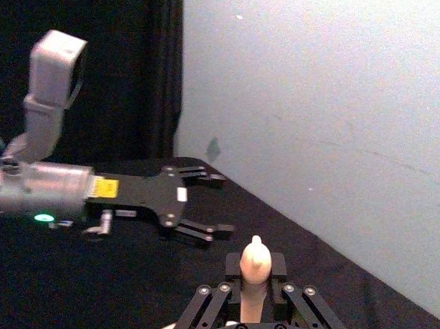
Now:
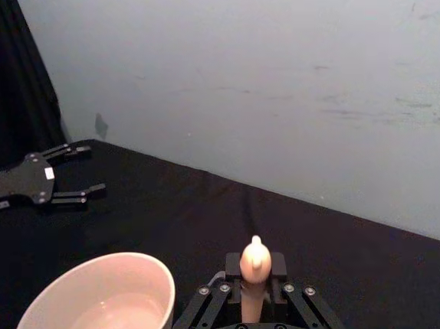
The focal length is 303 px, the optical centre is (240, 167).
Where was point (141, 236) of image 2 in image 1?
hidden
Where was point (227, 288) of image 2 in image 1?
on the gripper
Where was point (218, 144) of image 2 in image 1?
[343, 211]
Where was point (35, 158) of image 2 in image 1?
[172, 173]
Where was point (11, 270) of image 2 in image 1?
[103, 278]
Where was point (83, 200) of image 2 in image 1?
[209, 238]
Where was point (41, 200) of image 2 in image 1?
[168, 223]
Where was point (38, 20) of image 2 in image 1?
[194, 41]
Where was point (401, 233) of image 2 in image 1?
out of view
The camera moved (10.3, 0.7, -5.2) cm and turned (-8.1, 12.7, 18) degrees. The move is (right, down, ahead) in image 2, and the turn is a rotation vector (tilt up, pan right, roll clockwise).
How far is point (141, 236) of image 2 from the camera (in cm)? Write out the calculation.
In image 1: hidden, so can't triangulate
Depth ≈ 45.3 cm
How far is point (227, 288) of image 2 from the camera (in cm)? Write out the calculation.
In image 1: it moves with the camera, so can't triangulate
Depth ≈ 13.5 cm
